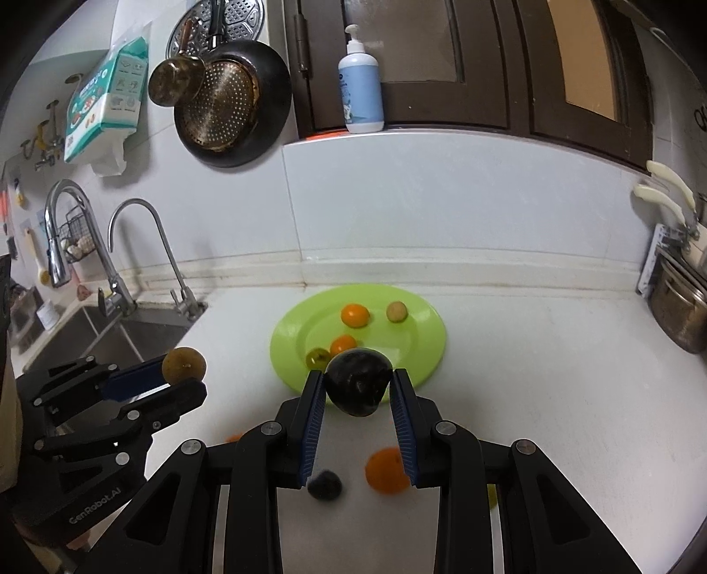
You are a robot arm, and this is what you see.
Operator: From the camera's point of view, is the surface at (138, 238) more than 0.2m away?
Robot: yes
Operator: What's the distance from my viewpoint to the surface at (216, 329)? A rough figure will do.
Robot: 40cm
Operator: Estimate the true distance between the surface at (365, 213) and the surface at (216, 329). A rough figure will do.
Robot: 30cm
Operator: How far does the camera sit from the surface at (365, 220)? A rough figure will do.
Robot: 41cm
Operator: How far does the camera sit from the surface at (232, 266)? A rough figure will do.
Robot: 49cm
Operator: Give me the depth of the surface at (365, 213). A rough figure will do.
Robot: 41cm
